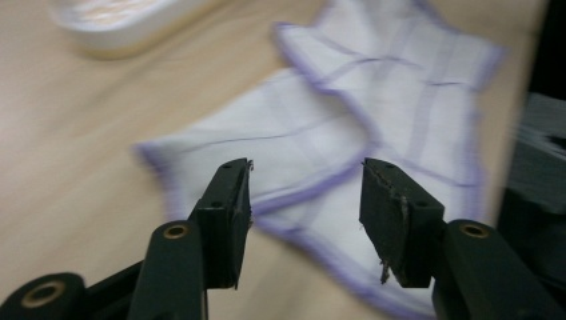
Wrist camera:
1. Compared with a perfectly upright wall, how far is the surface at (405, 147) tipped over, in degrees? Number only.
90
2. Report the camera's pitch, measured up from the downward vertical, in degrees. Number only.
35
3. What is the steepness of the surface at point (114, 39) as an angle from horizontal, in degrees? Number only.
88
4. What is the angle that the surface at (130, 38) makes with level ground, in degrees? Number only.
86
